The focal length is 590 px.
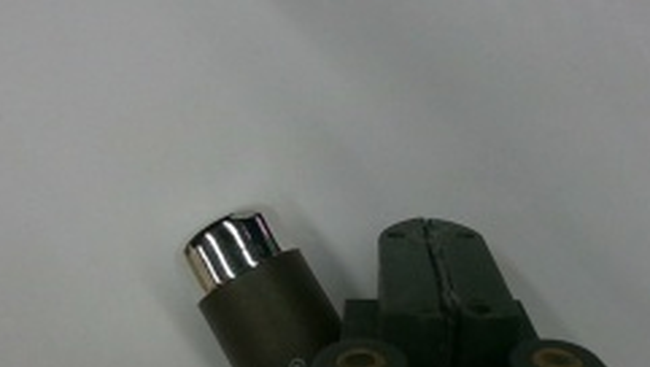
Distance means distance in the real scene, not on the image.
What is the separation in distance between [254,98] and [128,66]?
2.6 cm

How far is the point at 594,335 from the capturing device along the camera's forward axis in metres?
0.109

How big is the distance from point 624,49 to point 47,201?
0.407 ft

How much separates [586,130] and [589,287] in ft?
0.110

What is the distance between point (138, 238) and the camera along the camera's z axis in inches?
4.49

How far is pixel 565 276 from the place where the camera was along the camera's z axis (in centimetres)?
11.2

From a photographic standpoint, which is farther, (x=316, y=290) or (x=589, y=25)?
(x=589, y=25)

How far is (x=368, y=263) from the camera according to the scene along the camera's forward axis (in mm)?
111

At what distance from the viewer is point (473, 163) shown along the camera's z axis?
119mm

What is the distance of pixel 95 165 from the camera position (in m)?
0.118

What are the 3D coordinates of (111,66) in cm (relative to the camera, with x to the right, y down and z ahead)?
(-4.3, -2.3, 12.5)

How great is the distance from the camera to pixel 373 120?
0.122m

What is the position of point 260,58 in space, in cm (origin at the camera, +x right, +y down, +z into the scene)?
(-1.3, -2.6, 12.6)

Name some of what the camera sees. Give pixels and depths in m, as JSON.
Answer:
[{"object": "chrome-tipped dark cylinder", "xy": [252, 290], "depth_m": 0.086}]

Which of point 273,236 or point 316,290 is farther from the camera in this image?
point 273,236

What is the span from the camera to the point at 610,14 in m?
0.130
